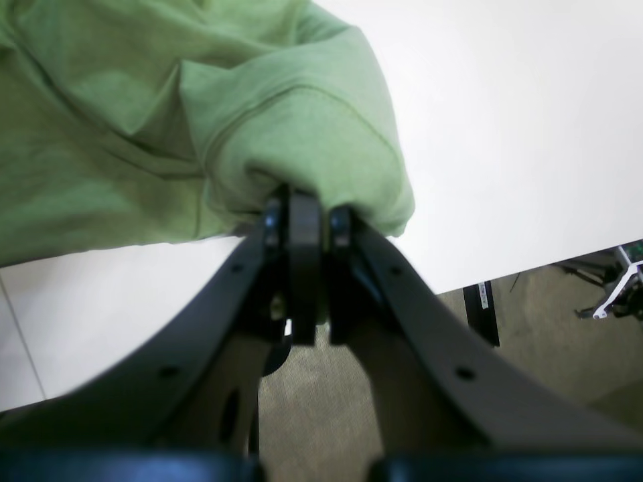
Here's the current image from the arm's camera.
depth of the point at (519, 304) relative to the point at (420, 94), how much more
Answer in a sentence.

Measured from the camera, the point at (519, 304) sits behind the point at (420, 94) by 83.3 cm.

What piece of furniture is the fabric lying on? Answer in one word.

Table

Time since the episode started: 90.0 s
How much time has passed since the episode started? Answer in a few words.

90.0 s

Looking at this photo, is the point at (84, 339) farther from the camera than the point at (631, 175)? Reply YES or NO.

NO

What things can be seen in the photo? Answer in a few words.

Green cloth, white table, dark gripper, carpeted floor

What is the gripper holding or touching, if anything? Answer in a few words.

A green cloth

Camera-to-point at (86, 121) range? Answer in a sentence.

The point at (86, 121) has a depth from the camera of 22.9 cm.

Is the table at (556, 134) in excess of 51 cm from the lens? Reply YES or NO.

NO

